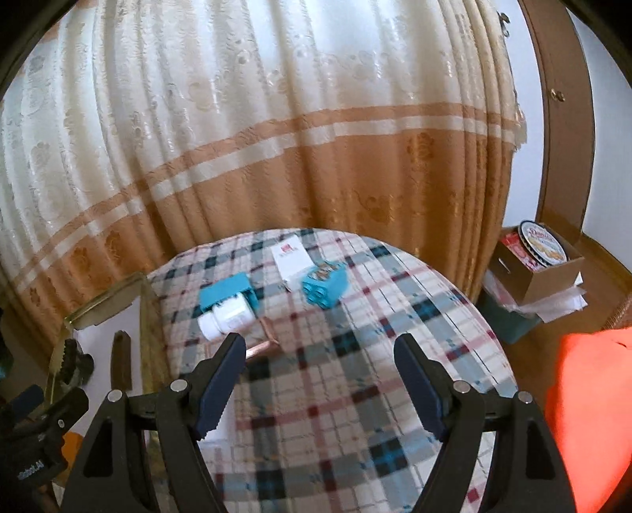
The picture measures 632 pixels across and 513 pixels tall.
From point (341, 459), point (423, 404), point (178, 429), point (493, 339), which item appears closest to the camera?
point (178, 429)

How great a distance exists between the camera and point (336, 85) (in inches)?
15.85

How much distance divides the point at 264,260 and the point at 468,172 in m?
0.504

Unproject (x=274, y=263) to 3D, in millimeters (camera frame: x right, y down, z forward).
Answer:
(-62, -11, 333)

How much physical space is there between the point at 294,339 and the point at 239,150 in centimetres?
34.8

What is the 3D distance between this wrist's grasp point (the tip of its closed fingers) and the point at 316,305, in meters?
0.130

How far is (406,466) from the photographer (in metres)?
0.111

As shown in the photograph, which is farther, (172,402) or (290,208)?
(290,208)

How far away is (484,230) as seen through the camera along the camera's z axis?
57.0 cm

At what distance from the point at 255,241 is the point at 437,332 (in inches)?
12.01

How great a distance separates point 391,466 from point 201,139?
1.652 feet

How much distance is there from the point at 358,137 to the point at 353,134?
0.041 feet

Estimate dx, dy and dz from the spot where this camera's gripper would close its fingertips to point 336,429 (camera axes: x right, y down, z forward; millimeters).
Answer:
(11, 77, 18)

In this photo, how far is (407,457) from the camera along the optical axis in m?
0.116

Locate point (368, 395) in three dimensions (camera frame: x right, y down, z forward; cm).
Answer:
(3.7, 9.4, 16.4)

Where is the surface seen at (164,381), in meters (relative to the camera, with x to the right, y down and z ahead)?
(-0.149, 0.107, 0.182)

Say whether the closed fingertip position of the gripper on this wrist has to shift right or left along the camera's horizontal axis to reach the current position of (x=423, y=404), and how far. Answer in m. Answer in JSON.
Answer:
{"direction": "right", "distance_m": 0.037}

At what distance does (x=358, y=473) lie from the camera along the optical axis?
0.116 m

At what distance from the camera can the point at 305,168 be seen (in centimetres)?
45.2

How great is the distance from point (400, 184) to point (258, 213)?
13.27 inches

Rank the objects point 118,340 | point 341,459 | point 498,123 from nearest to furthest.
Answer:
point 341,459 < point 118,340 < point 498,123

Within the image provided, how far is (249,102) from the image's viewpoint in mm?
318

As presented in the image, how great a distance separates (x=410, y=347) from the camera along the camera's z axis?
9.4cm

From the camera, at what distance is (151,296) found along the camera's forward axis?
10.95 inches

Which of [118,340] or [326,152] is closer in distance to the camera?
[118,340]

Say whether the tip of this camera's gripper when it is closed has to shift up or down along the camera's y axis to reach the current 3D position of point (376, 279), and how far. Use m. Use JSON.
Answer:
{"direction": "up", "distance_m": 0.028}

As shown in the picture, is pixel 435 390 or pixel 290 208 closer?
pixel 435 390
